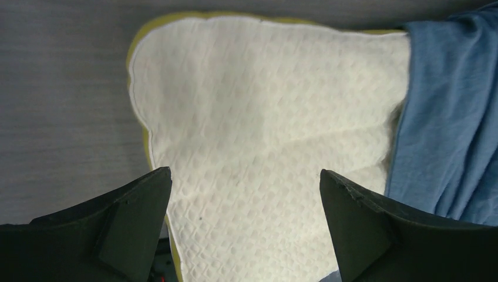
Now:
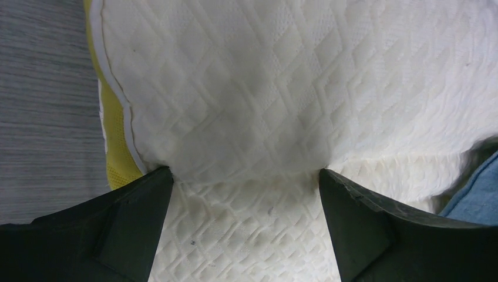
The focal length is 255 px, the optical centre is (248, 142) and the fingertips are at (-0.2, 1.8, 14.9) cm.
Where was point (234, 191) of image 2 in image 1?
[216, 176]
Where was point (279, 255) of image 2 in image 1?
[255, 210]
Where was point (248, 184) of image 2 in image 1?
[223, 169]
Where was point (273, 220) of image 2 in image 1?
[243, 188]
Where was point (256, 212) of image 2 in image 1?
[232, 186]
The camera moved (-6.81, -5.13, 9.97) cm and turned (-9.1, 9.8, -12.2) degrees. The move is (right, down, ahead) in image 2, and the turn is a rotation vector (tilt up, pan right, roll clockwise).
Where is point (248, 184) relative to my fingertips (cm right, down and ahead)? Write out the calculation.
Same point in image 1: (223, 169)
Lens distortion: small
Corrected for the turn = (223, 169) rotated by (9.1, -9.8, 12.2) degrees = (177, 118)
Parallax in x = 177 - 248 = -71 px
Pixels from centre = 177 - 248 = -71 px
Depth = (focal length * move right - pixels from centre * move ahead) / parallax = (255 * (-6.81) - (-71) * 9.97) / (-71) = (-1736.55 - (-707.87)) / (-71) = -1028.68 / (-71) = 14.5 cm
Right of the camera = (x - centre x) * depth / focal length = (248 - 248) * 14.5 / 255 = 0.0 cm
Down from the camera = (y - centre y) * depth / focal length = (184 - 142) * 14.5 / 255 = 2.4 cm
From the fingertips = (right, down, depth) - fingertips = (0.0, 2.4, 14.5) - (-0.2, 1.8, 14.9) = (0.2, 0.6, -0.4) cm
Is that point where the fingertips would close? yes
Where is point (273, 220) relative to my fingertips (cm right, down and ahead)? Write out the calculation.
Same point in image 1: (243, 188)
Lens distortion: small
Corrected for the turn = (243, 188) rotated by (9.1, -9.8, 12.2) degrees = (194, 141)
Parallax in x = 194 - 273 = -79 px
Pixels from centre = 194 - 248 = -54 px
Depth = (focal length * move right - pixels from centre * move ahead) / parallax = (255 * (-6.81) - (-54) * 9.97) / (-79) = (-1736.55 - (-538.38)) / (-79) = -1198.17 / (-79) = 15.2 cm
Right of the camera = (x - centre x) * depth / focal length = (273 - 248) * 15.2 / 255 = 1.5 cm
Down from the camera = (y - centre y) * depth / focal length = (220 - 142) * 15.2 / 255 = 4.6 cm
From the fingertips = (right, down, depth) - fingertips = (1.5, 4.6, 15.2) - (-0.2, 1.8, 14.9) = (1.7, 2.8, 0.3) cm
Is that point where the fingertips would close? no
